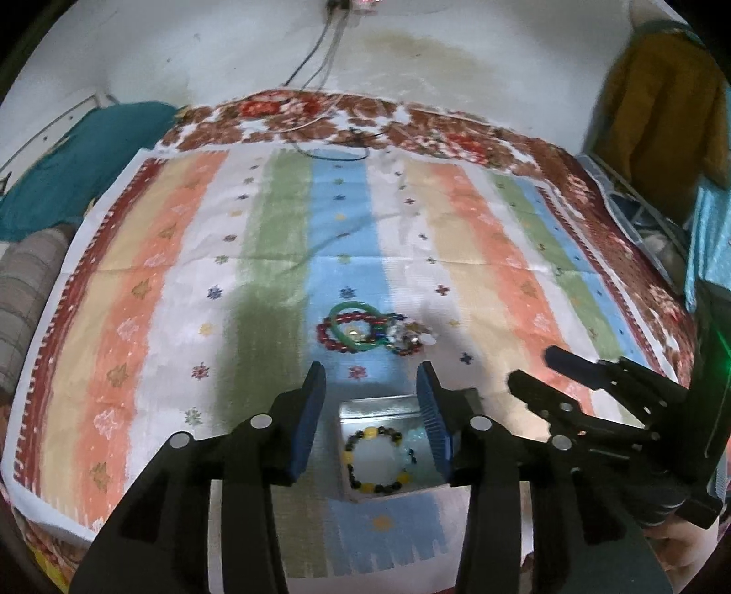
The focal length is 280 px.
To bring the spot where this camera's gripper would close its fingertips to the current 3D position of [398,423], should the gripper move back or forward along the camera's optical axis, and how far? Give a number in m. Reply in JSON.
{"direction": "forward", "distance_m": 0.155}

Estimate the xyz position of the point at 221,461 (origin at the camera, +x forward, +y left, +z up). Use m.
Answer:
(0.063, 0.043, -0.046)

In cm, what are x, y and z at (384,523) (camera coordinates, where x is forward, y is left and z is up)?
(21.1, -1.3, -21.6)

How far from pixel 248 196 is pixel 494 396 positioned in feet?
1.745

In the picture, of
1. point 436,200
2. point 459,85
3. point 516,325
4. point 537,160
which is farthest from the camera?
point 537,160

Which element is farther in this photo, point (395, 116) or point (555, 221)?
point (395, 116)

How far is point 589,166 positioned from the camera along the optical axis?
888mm

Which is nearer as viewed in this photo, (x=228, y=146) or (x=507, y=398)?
(x=507, y=398)

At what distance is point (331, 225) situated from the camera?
0.464 m

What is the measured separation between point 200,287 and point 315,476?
0.938ft

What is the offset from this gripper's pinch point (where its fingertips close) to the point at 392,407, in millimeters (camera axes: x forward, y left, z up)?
(135, -23, -71)

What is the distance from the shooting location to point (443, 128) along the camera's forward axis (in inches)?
31.12

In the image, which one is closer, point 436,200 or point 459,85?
point 436,200

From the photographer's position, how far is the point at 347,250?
43.1 centimetres

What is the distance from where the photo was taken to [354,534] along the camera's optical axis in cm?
20.0

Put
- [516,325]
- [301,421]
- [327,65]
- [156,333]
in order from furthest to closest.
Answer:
[327,65]
[516,325]
[156,333]
[301,421]

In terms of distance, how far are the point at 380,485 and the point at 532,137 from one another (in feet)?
4.317

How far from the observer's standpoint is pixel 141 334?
27.8cm

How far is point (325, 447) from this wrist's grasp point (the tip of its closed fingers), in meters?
0.177

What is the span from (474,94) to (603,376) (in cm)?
107.4

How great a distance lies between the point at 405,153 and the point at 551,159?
0.686 metres

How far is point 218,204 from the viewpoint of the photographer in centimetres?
45.2

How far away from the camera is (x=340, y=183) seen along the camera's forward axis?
1.793 ft

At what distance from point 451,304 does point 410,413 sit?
0.592ft

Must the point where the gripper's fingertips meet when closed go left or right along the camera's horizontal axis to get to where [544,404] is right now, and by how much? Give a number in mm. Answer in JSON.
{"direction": "right", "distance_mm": 98}

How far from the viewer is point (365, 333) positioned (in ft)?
1.158

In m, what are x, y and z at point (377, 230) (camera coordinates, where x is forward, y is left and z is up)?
(0.468, -0.012, 0.121)
